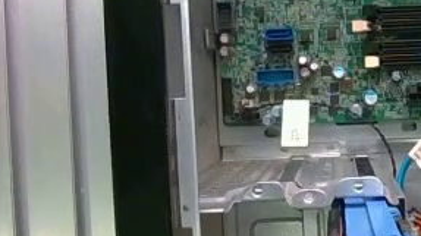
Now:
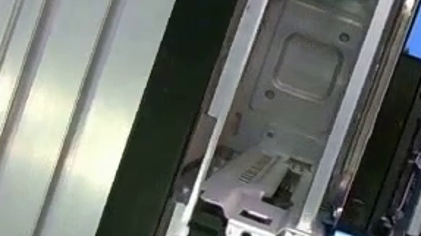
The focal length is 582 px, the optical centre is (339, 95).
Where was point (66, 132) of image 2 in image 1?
out of view
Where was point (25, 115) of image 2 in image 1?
out of view
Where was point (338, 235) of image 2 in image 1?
out of view
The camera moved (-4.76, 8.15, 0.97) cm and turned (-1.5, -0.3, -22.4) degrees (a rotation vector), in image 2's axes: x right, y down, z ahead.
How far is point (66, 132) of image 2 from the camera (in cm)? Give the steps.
Match in image 1: out of view, so can't triangulate
Estimated depth ≈ 36.4 cm
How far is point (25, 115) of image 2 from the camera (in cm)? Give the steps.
Match in image 1: out of view, so can't triangulate
Estimated depth ≈ 36.3 cm
